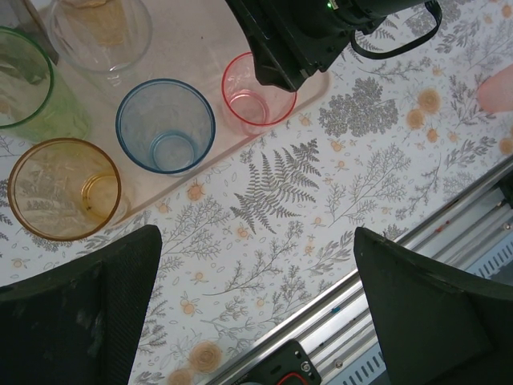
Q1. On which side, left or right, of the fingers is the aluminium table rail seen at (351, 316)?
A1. Right

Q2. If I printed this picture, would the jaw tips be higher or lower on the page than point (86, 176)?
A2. Lower

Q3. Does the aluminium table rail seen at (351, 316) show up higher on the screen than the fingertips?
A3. No

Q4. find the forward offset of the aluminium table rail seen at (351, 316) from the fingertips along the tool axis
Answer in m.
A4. ~0.072 meters

